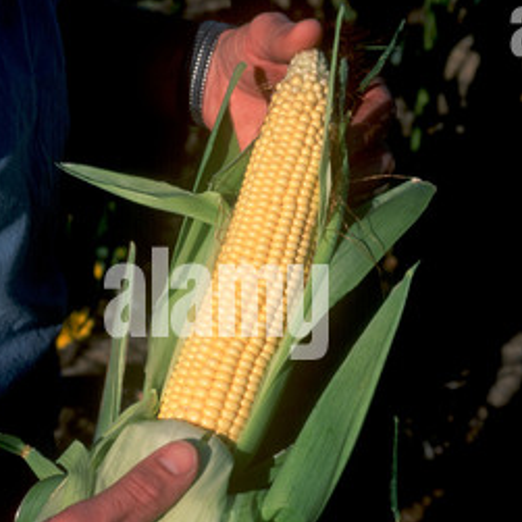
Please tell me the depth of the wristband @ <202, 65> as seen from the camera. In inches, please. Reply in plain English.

The wristband @ <202, 65> is at a depth of 29.4 inches.

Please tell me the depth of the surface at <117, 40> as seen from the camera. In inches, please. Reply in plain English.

The surface at <117, 40> is at a depth of 30.2 inches.

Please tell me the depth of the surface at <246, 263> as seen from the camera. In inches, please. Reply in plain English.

The surface at <246, 263> is at a depth of 23.7 inches.

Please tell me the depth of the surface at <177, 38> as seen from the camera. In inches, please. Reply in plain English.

The surface at <177, 38> is at a depth of 29.8 inches.

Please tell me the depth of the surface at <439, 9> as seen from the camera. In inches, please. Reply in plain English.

The surface at <439, 9> is at a depth of 38.1 inches.

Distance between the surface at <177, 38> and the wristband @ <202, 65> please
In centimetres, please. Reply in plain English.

The distance from the surface at <177, 38> to the wristband @ <202, 65> is 2.5 centimetres.

